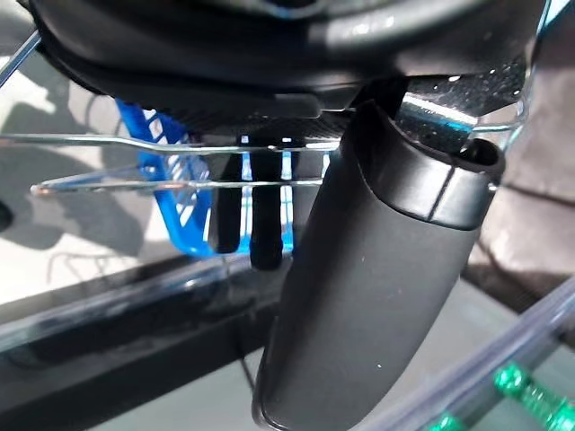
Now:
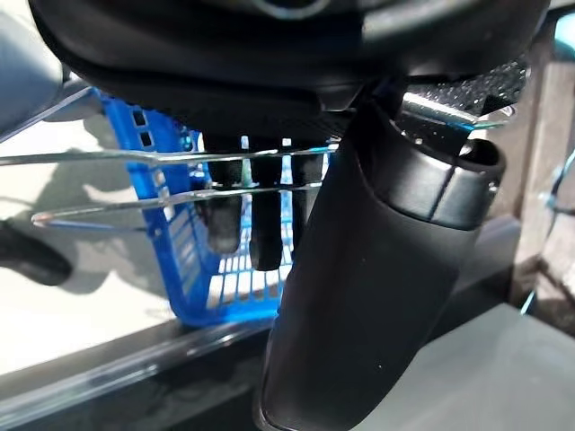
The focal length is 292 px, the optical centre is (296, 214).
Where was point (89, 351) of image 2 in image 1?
[37, 297]
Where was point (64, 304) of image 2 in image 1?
[7, 251]
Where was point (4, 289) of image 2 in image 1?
out of view
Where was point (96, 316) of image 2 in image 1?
[42, 264]
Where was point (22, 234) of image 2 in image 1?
out of view
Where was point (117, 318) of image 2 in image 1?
[64, 266]
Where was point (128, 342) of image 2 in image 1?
[78, 289]
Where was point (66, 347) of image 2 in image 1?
[12, 293]
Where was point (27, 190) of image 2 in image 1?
out of view
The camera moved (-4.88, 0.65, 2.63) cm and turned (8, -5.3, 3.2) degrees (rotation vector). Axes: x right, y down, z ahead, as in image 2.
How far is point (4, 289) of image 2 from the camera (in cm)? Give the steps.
Same point in image 1: out of view, so can't triangulate
Estimated depth ≈ 51.6 cm
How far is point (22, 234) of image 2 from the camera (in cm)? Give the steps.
Same point in image 1: out of view, so can't triangulate
Estimated depth ≈ 50.2 cm
